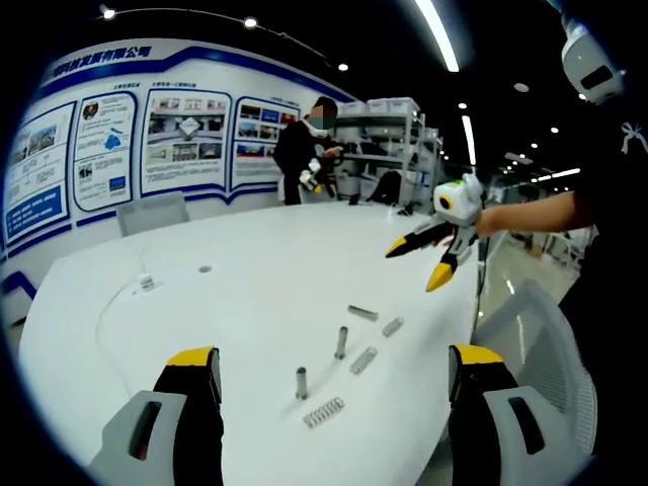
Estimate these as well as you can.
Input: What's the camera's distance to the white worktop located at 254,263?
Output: It's roughly 22.4 in from the lens.
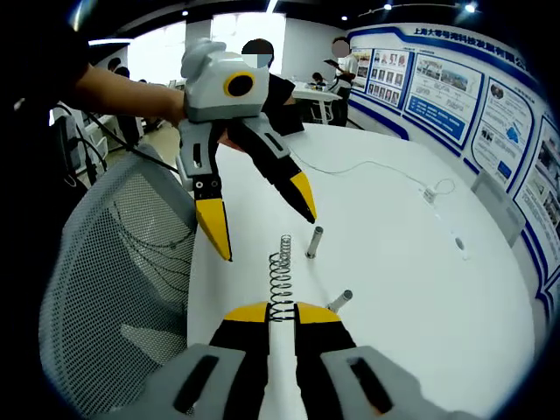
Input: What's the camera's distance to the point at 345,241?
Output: It's roughly 11.7 in from the lens.
